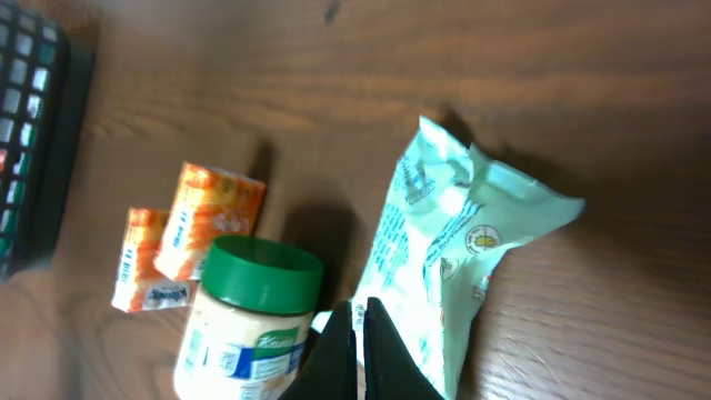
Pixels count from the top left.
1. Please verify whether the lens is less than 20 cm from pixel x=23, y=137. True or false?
false
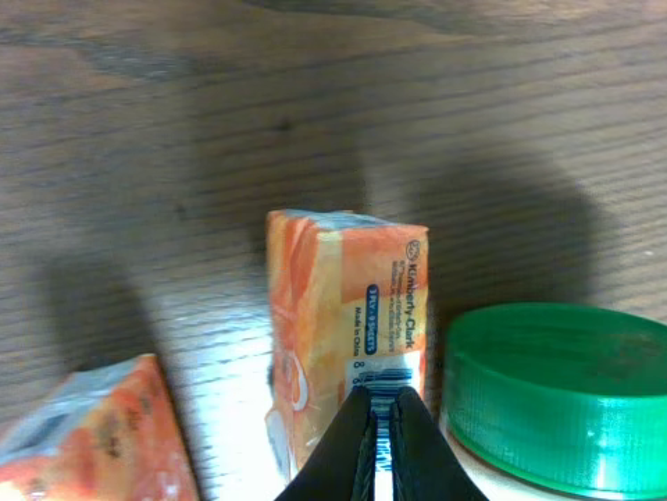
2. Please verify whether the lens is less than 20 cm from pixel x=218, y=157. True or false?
true
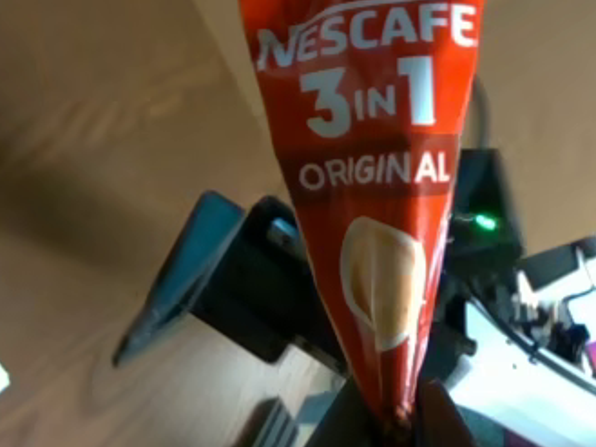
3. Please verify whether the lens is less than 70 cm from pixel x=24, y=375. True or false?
true
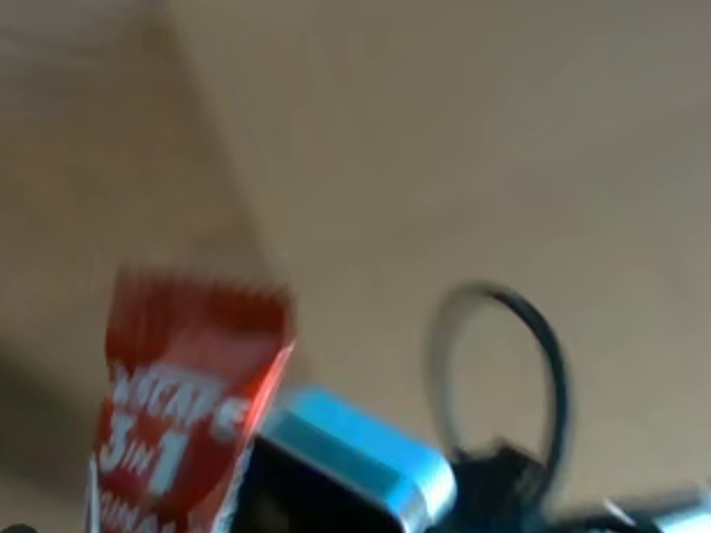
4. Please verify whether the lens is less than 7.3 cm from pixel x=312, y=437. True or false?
false
